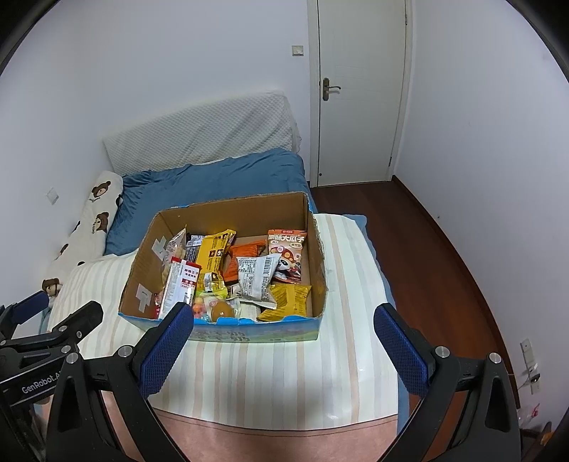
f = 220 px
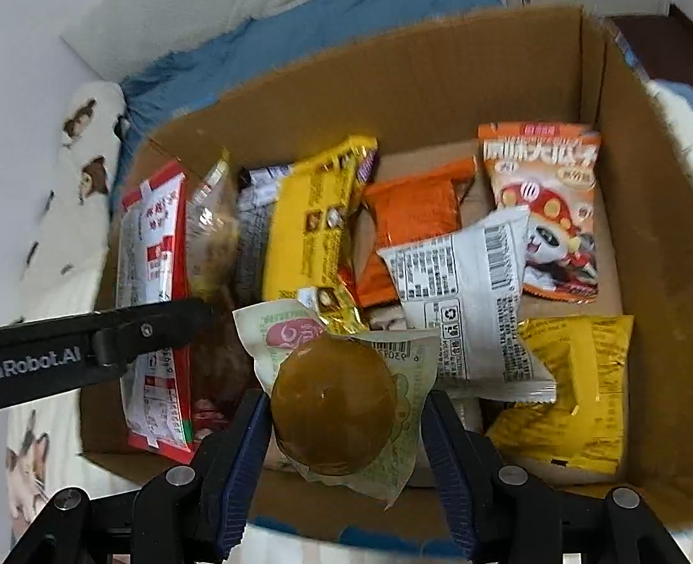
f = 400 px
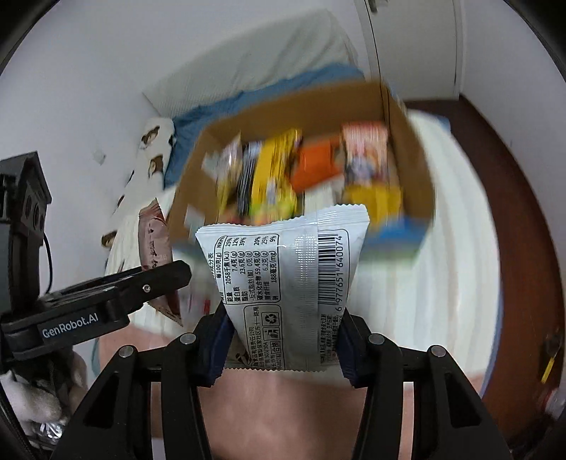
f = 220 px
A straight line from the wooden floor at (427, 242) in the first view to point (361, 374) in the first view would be 72.6 inches long.
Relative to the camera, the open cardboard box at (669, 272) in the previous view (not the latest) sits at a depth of 5.5 inches.
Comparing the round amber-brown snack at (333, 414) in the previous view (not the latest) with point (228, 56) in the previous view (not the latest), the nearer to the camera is the round amber-brown snack at (333, 414) in the previous view (not the latest).
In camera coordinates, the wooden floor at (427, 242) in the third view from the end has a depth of 66.2 inches.
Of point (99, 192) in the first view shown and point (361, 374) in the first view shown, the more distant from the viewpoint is point (99, 192) in the first view shown.
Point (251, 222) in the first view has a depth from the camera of 19.3 inches.
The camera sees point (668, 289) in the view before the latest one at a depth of 5.6 inches.
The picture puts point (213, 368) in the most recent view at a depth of 2.9 inches.
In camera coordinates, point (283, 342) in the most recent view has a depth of 4.0 inches.
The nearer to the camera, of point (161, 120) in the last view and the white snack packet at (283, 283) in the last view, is the white snack packet at (283, 283) in the last view.
